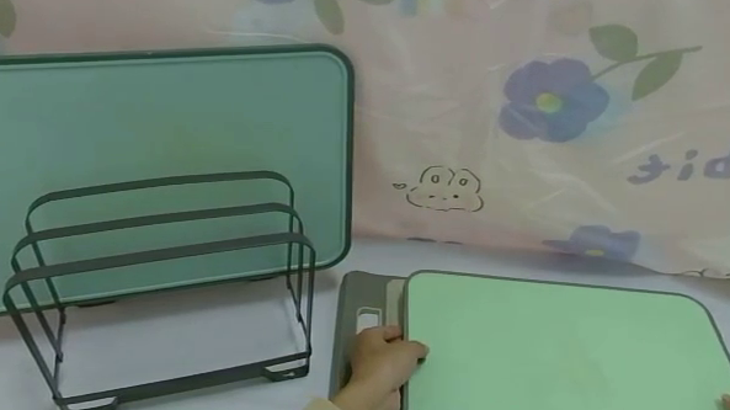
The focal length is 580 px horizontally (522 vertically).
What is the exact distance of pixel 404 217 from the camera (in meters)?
0.731

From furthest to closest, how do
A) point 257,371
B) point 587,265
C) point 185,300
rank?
1. point 587,265
2. point 185,300
3. point 257,371

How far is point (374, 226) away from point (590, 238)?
0.866 ft

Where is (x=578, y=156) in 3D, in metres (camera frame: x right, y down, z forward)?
(0.224, -0.057, 0.609)

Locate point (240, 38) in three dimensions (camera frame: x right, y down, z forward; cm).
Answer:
(-11.4, -16.9, 51.5)

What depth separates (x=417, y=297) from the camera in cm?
65.6

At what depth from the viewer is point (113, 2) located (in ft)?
1.610

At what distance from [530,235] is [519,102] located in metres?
0.236

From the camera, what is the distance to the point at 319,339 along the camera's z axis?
0.640 m

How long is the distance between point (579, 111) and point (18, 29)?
1.797 feet

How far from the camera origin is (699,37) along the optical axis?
49.7 cm

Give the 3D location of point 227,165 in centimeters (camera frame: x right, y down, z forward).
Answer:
(-13.4, -4.3, 55.3)

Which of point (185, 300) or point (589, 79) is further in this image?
point (185, 300)

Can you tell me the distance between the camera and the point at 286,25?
51.0 centimetres

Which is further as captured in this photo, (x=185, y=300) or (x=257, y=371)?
(x=185, y=300)

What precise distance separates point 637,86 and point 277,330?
17.89 inches

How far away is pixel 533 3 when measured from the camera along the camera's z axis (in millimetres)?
472

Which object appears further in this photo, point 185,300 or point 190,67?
point 185,300

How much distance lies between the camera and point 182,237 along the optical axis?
2.142ft

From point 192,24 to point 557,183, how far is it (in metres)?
0.420

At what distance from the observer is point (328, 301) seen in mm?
687

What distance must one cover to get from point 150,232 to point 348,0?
1.171 ft

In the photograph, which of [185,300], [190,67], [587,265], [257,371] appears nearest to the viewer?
[190,67]
